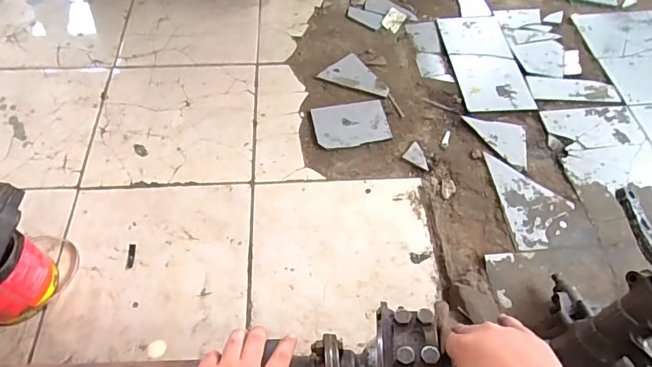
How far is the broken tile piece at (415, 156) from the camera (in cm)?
109.4
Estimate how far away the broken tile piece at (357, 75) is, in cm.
121.5
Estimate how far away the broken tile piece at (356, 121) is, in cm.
113.4
